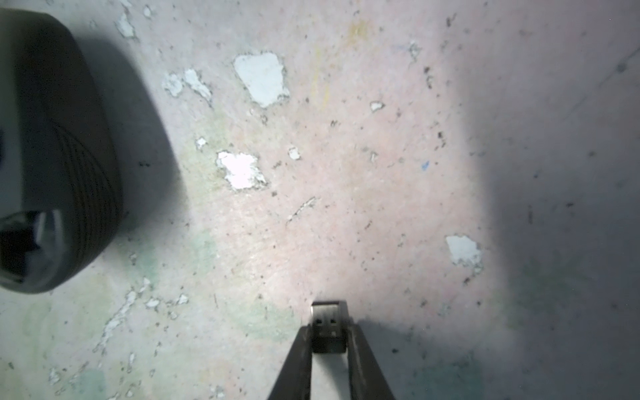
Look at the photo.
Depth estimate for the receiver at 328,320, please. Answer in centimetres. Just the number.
9.4

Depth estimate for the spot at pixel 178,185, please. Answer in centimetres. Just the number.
10.1

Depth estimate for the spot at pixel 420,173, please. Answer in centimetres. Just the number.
8.7

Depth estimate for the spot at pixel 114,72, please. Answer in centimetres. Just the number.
9.9

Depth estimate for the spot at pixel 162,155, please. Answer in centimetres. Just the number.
10.0

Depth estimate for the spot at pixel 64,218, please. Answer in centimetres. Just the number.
7.4

